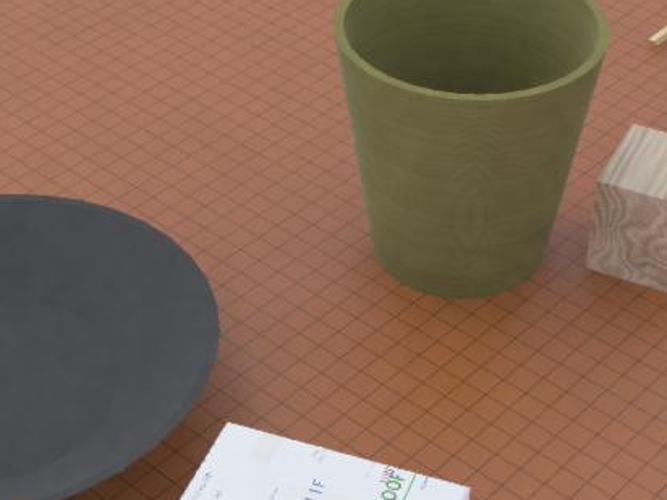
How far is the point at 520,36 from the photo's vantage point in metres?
0.496

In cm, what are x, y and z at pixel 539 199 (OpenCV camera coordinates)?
(6.3, -1.5, 46.7)

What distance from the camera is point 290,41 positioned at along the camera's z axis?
0.614 metres

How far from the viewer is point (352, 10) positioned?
1.548ft

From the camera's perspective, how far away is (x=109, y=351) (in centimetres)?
46.6

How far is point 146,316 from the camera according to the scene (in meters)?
0.467

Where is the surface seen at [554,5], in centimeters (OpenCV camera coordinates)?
(7.0, -7.7, 48.3)

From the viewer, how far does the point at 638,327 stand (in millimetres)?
478

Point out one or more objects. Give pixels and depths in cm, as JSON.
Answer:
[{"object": "cup", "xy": [467, 154], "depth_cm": 44.3}, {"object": "block", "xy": [659, 209], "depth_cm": 47.4}]

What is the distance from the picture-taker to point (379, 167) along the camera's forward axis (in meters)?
0.464

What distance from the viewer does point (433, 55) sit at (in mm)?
504

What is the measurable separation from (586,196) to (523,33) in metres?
0.069
